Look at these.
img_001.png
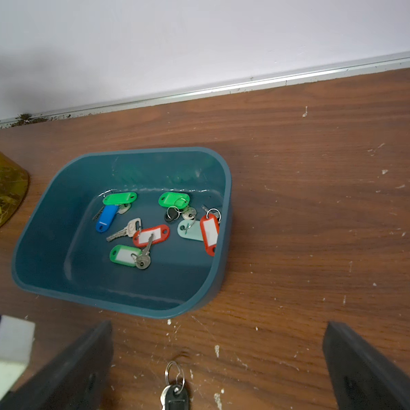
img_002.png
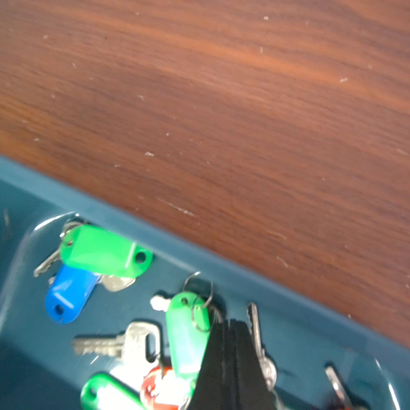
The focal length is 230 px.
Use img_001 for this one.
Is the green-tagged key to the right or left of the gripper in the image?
left
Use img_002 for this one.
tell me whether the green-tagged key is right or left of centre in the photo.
left
